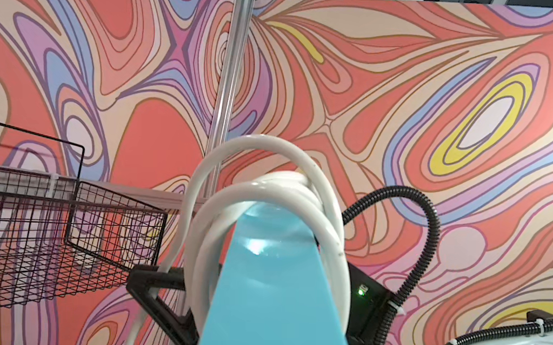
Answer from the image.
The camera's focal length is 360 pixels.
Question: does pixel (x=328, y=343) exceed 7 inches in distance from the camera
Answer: No

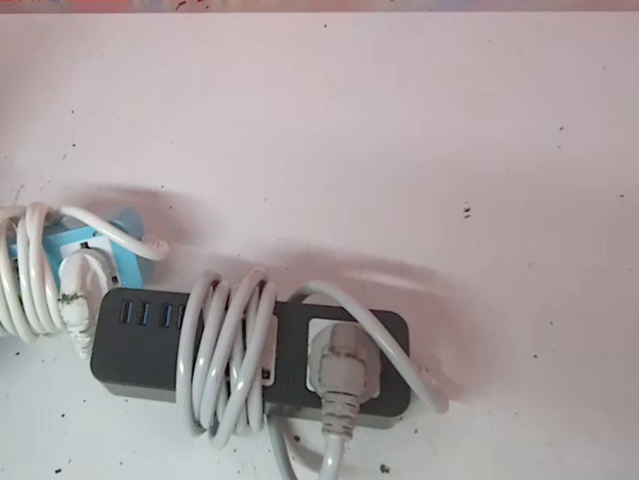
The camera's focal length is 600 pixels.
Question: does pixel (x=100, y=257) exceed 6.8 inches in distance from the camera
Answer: Yes

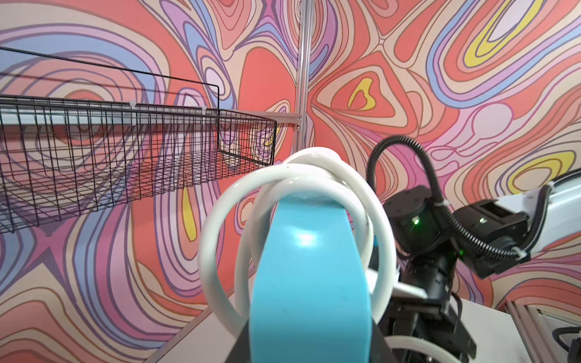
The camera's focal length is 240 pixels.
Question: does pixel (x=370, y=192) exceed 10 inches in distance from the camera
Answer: No

